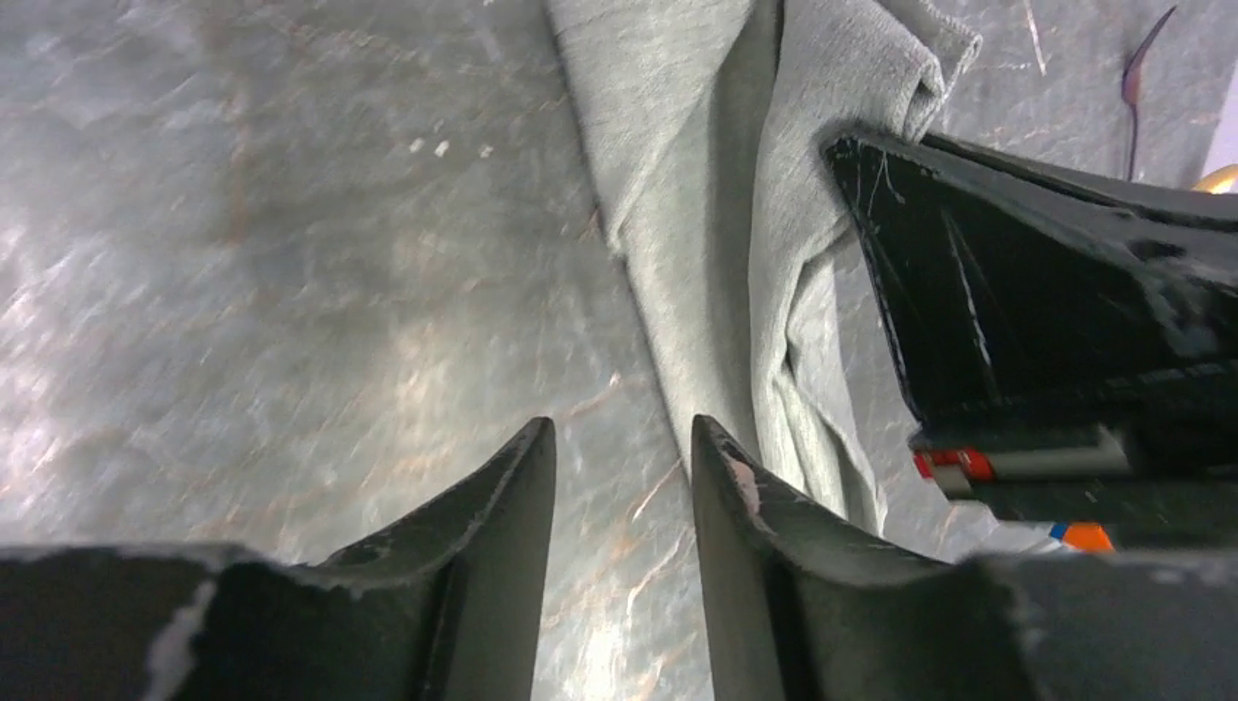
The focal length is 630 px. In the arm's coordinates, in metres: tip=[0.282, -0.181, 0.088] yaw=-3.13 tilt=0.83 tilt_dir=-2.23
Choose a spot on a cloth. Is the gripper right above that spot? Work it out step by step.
Cloth: pixel (716, 83)
Where the gripper would land: (491, 359)
Offset right in the image ≈ 0.079 m
Offset up in the image ≈ 0.089 m
Image right, in the arm's axes = (cos(yaw), sin(yaw)) = (cos(-3.13), sin(-3.13)) = (-1.000, -0.012)
Image up, in the arm's axes = (-sin(yaw), cos(yaw)) = (0.012, -1.000)
Move = offset right × image right + offset up × image up = 0.079 × (-1.000, -0.012) + 0.089 × (0.012, -1.000) = (-0.078, -0.090) m
New position = tip + move = (0.282, -0.181) + (-0.078, -0.090) = (0.204, -0.271) m
Distance to move = √((-0.078)² + (-0.090)²) = 0.119 m
Lined up (within 0.02 m)? 0.119 ≥ 0.02, so no
